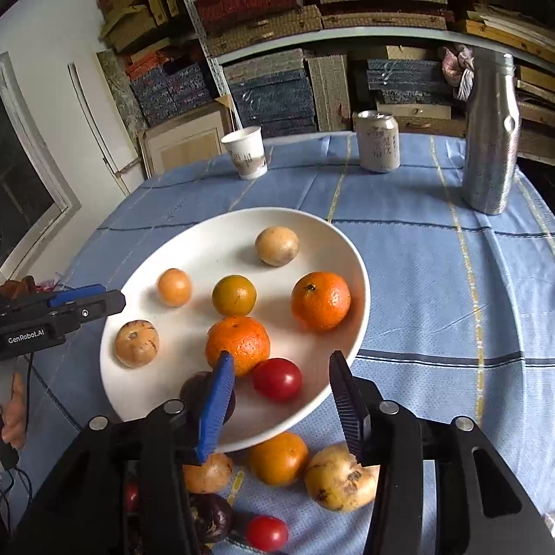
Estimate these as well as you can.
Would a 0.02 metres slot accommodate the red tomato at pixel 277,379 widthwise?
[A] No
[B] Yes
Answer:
[A]
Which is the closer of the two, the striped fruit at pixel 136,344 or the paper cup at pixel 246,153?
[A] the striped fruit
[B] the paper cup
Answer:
[A]
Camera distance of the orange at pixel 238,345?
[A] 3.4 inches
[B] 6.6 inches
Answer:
[B]
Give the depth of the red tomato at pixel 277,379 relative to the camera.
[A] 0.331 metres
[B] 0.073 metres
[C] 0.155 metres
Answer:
[C]
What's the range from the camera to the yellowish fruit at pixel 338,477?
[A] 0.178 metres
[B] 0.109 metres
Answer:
[B]
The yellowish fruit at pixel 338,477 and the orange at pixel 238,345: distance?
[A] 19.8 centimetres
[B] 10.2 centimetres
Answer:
[B]
